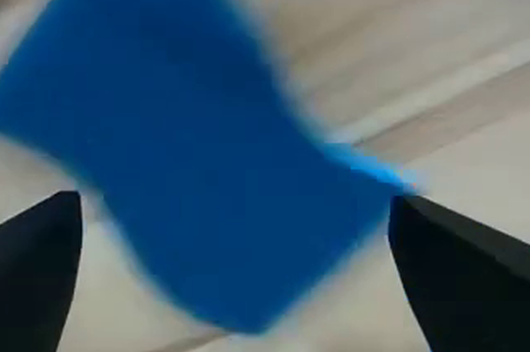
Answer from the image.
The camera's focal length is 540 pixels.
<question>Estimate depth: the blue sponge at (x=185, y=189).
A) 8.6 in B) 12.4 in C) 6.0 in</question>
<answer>C) 6.0 in</answer>
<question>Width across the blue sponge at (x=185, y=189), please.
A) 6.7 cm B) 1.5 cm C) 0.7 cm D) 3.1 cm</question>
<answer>A) 6.7 cm</answer>
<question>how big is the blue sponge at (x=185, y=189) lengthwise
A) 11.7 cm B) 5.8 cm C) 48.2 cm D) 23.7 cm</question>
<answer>A) 11.7 cm</answer>
